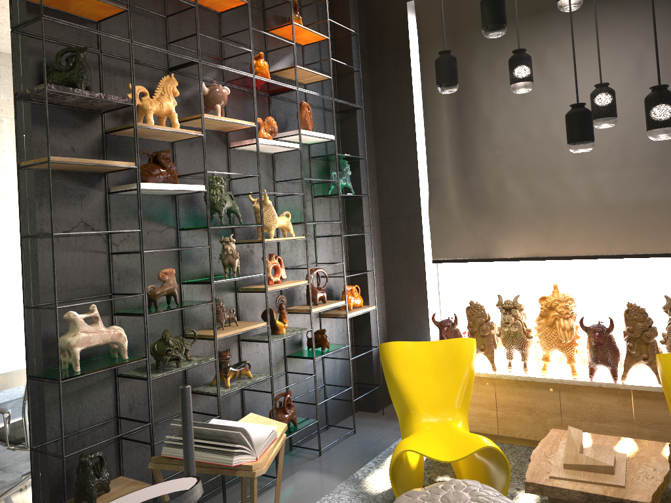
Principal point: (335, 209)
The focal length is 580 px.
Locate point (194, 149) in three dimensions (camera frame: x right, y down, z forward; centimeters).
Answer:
(-93, -39, 380)

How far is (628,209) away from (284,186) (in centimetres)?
261

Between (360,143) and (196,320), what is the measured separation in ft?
7.67

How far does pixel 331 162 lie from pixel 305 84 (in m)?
0.73

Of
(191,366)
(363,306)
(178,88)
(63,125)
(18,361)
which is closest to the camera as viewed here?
(18,361)

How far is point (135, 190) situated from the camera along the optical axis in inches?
122

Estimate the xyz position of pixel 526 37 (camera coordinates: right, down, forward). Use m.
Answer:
(1.56, -1.41, 4.74)

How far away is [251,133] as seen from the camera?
4299 mm

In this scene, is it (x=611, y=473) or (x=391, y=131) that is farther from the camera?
(x=391, y=131)

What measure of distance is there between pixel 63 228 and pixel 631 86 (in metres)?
3.99

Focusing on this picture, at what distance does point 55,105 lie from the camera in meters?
2.99

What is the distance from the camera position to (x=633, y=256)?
4326 mm

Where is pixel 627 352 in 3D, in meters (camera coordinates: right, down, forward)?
(1.92, 0.94, 3.81)

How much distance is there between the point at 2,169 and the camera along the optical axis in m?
2.82

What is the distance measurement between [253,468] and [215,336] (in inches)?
36.4

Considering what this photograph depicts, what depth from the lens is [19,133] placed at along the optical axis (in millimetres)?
2899

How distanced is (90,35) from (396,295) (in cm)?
340

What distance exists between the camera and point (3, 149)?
282cm

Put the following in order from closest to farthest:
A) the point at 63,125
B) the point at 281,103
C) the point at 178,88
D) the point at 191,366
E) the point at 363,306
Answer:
the point at 63,125 < the point at 191,366 < the point at 178,88 < the point at 281,103 < the point at 363,306

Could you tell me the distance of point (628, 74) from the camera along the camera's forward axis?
4.34m

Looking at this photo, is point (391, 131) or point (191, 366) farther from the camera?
point (391, 131)

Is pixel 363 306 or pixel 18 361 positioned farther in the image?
pixel 363 306

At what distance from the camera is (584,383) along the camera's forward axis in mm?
3909
